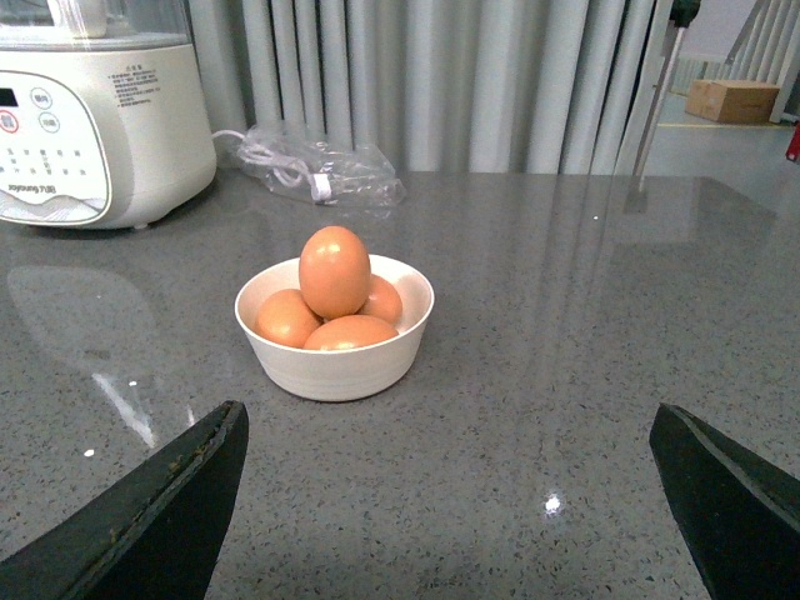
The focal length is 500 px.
In the left-right direction, the round white bowl seen at (335, 373) is displaced from the claw by 1.7 inches to the left.
To bring the tool in line with the smooth orange-brown egg seen at (334, 270), nudge it left.
The remaining forward travel before the fingers are even with the smooth orange-brown egg seen at (334, 270) is 7.0 inches.
The forward offset of the round white bowl seen at (335, 373) from the gripper's fingertips along the gripper's axis is 5.3 inches.
